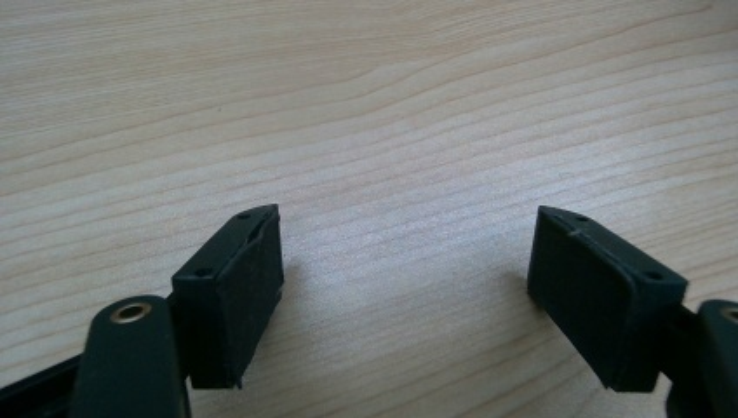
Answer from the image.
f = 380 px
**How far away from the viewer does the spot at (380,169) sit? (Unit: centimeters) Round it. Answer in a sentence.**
The camera is separated from the spot at (380,169) by 13 cm.

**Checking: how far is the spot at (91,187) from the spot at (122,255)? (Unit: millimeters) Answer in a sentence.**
The direct distance between the spot at (91,187) and the spot at (122,255) works out to 30 mm.

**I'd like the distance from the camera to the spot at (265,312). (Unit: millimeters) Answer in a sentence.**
The spot at (265,312) lies at roughly 79 mm from the camera.

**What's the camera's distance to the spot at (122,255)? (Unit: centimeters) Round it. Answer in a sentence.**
The camera is separated from the spot at (122,255) by 11 cm.

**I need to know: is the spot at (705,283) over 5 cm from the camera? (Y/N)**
Y

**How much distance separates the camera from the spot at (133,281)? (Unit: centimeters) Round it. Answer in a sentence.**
The range from the camera to the spot at (133,281) is 11 cm.

